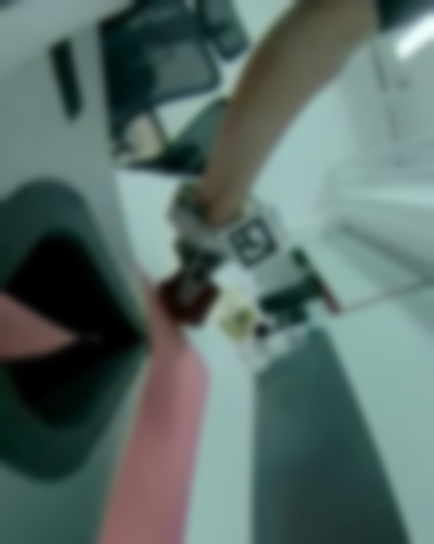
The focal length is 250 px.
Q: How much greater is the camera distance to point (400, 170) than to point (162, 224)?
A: Approx. 38.0 inches.
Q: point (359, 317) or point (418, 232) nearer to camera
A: Point (359, 317).
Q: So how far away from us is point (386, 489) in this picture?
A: Approx. 8.4 inches.
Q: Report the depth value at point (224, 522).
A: Approx. 9.5 inches.
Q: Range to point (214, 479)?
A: Approx. 11.2 inches.
